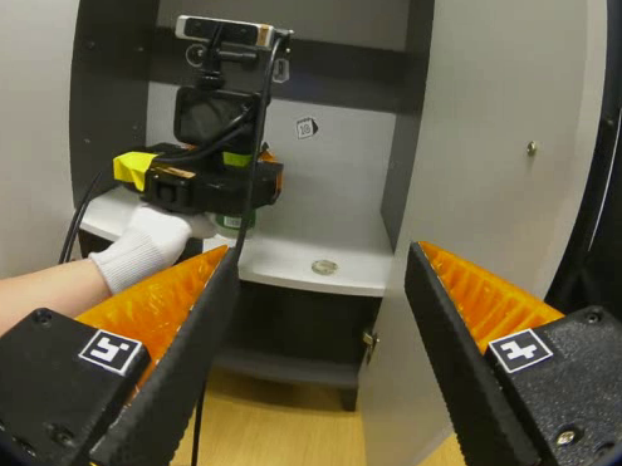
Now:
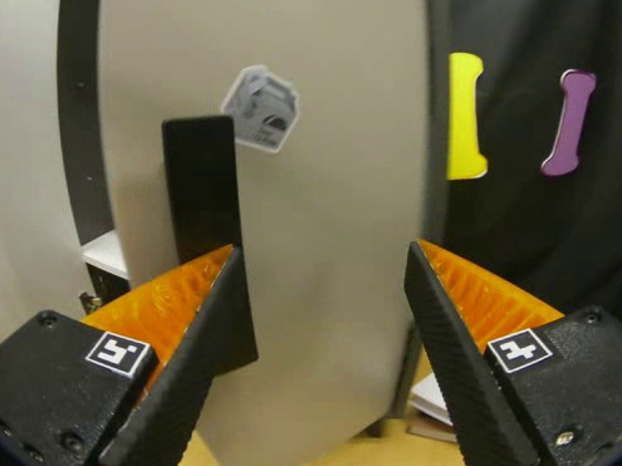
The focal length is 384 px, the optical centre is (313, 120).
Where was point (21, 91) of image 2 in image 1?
[40, 45]
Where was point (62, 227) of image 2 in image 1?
[57, 191]
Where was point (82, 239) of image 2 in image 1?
[77, 206]
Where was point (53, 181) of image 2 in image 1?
[55, 142]
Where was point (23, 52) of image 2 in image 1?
[48, 5]
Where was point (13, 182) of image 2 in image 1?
[18, 140]
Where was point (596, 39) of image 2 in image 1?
hidden
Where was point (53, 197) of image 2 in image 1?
[55, 163]
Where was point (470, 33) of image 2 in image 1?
hidden
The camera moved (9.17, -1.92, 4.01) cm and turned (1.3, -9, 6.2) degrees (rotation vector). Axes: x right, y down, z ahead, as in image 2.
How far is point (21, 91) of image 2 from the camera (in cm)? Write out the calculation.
Same point in image 1: (40, 45)
Lens distortion: too large to triangulate
Depth by eye: about 37.0 cm
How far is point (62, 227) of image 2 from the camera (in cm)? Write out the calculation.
Same point in image 1: (57, 191)
Lens distortion: too large to triangulate
Depth by eye: about 43.0 cm
